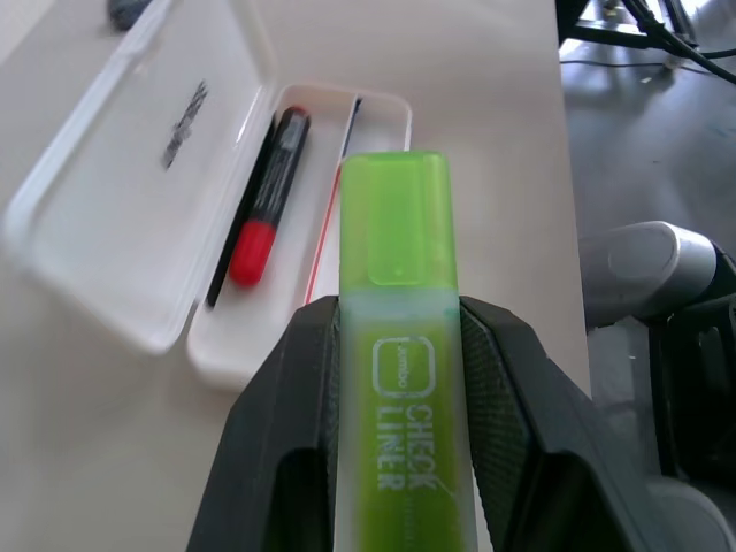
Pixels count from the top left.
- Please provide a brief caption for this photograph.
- A robotic gripper holds a writing instrument above a table with an open pencil case.
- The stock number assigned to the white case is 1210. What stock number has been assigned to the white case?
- 1210
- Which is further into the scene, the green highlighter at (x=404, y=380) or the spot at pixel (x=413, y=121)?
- the spot at pixel (x=413, y=121)
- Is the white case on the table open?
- Yes, it is open.
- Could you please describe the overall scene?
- A dark gripper holds a green highlighter above a pale tabletop. Behind it lies an open white case containing a black and red marker and other slender items. To the right, beyond the table edge, a grey floor, cables and some grey and black equipment are visible.
